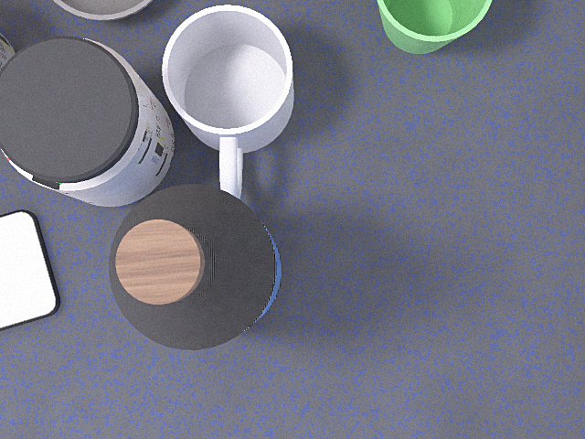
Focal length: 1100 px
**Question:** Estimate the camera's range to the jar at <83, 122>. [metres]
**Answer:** ~0.548 metres.

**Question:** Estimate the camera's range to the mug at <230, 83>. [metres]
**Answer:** ~0.690 metres.

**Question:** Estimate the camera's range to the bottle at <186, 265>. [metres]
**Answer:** ~0.387 metres.

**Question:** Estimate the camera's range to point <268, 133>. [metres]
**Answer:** ~0.649 metres.

